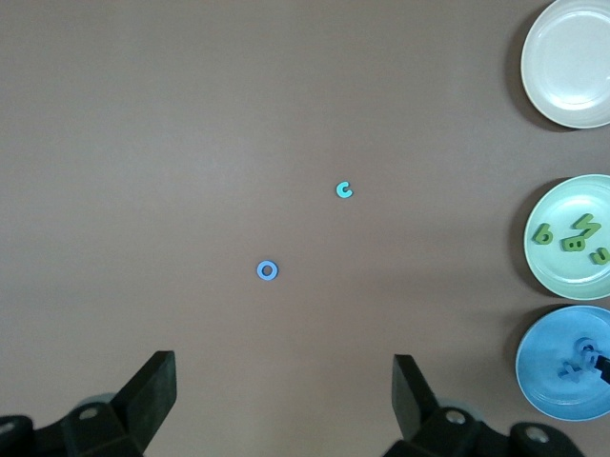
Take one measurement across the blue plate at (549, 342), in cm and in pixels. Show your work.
Real size ≈ 18.7 cm
Edge pixels: (562, 308), (562, 419)
Size in the image = 419 − 308 = 111 px
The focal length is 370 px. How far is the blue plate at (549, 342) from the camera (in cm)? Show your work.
Distance = focal length × real size ÷ size in the image = 370 × 18.7 ÷ 111 = 62.3 cm
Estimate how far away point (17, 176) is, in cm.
60.7
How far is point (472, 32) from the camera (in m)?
0.566
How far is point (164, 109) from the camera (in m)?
0.589
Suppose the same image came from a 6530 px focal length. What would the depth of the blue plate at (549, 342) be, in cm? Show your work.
Distance = focal length × real size ÷ size in the image = 6530 × 18.7 ÷ 111 = 1100.1 cm
